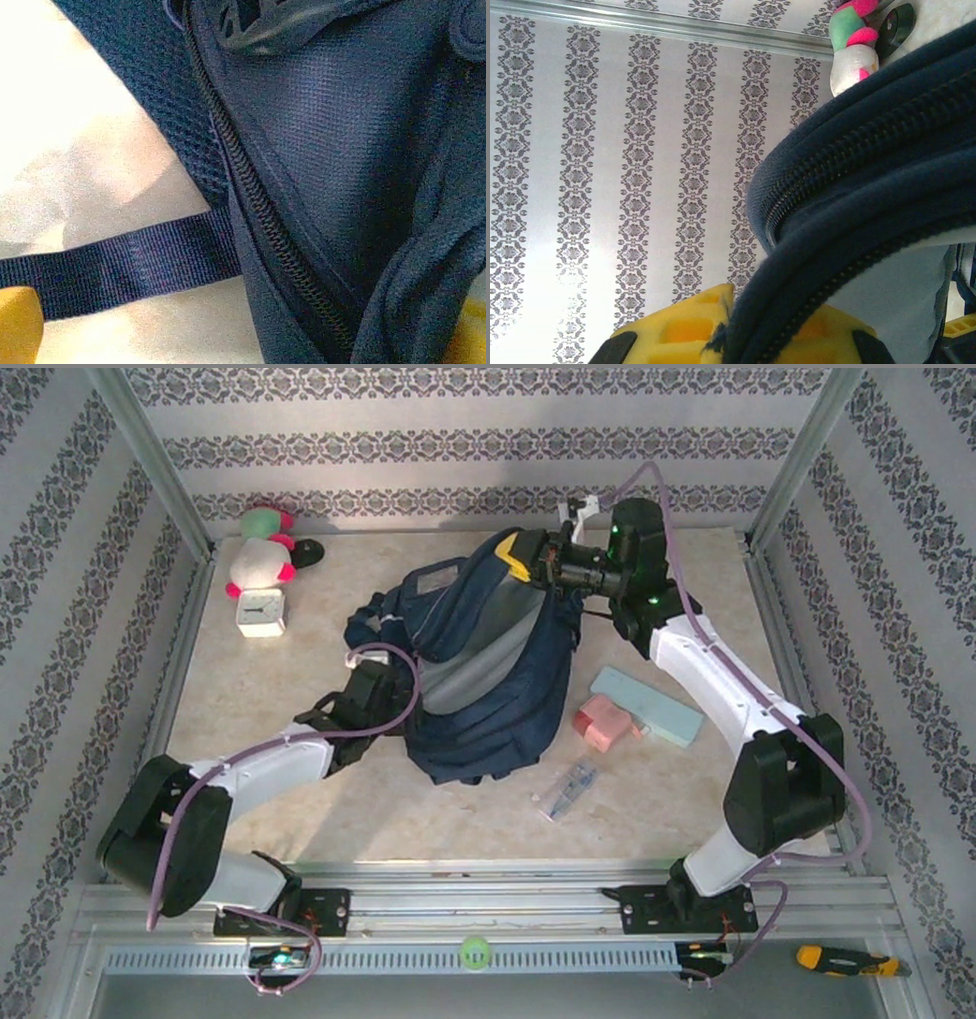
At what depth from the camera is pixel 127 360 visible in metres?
0.15

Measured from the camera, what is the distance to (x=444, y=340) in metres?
0.08

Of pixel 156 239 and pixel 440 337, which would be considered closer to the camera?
pixel 440 337

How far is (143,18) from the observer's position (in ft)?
0.50

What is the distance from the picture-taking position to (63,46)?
0.17 meters

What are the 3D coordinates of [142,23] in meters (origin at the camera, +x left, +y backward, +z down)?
(0.038, -0.152, -0.059)

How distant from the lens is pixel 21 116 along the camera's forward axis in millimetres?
160

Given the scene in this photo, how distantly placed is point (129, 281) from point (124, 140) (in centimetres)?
5.4

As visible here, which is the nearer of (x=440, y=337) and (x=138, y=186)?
(x=440, y=337)

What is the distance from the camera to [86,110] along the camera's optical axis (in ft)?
0.54

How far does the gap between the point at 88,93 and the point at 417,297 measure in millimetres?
139

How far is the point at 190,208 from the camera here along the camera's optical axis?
160 mm

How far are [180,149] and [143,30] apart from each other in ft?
0.15

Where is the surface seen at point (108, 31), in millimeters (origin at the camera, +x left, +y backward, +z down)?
(50, -152, -56)

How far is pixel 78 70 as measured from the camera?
167mm

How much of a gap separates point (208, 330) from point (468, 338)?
0.09m

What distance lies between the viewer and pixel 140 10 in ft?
0.50

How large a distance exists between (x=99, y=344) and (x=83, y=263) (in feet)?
0.09

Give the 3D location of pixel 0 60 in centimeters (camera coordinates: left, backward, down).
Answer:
(9.9, -16.4, -5.0)

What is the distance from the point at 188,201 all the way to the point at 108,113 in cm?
4.8
